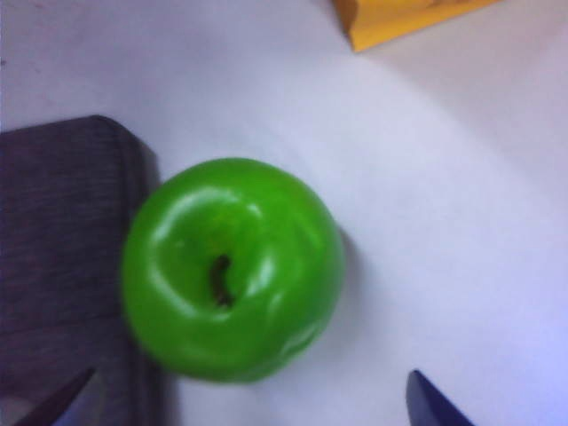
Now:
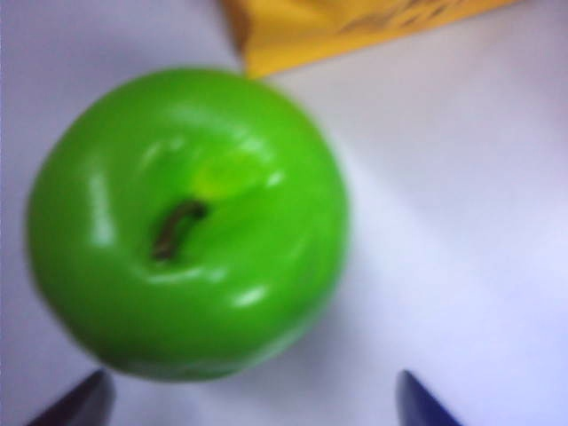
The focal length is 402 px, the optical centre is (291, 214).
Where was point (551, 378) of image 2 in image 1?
out of view
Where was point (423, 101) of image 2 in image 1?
[509, 58]
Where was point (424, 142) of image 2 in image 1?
[508, 94]
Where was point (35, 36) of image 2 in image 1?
[198, 34]
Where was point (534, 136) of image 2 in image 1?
out of view
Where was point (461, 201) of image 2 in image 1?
[543, 144]
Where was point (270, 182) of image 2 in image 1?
moved
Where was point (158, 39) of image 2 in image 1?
[284, 27]
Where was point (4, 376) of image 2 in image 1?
hidden
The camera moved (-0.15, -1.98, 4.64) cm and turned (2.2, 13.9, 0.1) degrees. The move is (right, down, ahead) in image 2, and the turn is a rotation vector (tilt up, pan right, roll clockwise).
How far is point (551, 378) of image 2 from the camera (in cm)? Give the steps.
In image 1: out of view, so can't triangulate
Depth by eye ≈ 15.3 cm
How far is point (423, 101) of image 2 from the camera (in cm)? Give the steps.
In image 1: (509, 58)
Lens distortion: small
Without the rotation = (509, 58) rotated by (-2.2, -13.9, -0.1) degrees = (393, 89)
Disparity in x = 393 - 423 = -30 px
Pixels from centre = 393 - 291 = 102 px
Depth = (focal length · move right - pixels from centre · move ahead) / disparity = (402 · (-0.15) - 102 · 4.64) / (-30) = (-60.3 - 473.28) / (-30) = -533.58 / (-30) = 17.8 cm
